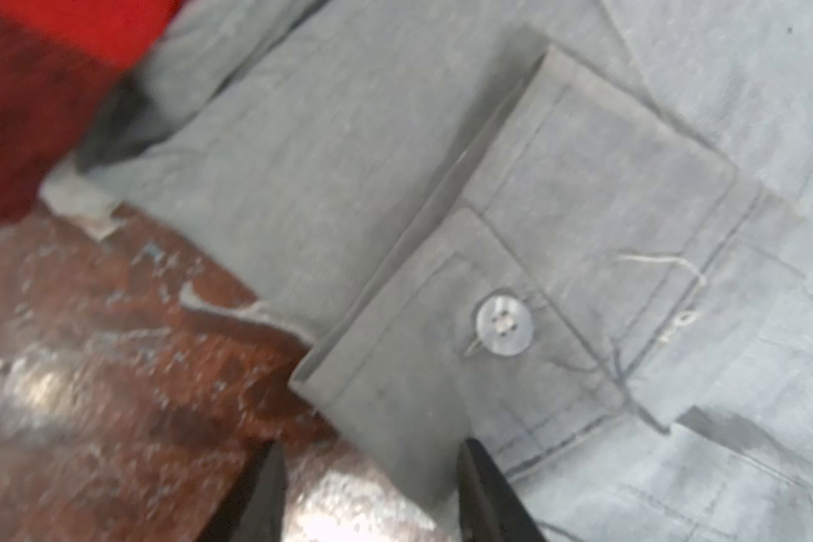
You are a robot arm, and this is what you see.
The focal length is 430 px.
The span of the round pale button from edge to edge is 1.4 cm.
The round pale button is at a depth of 9.6 cm.
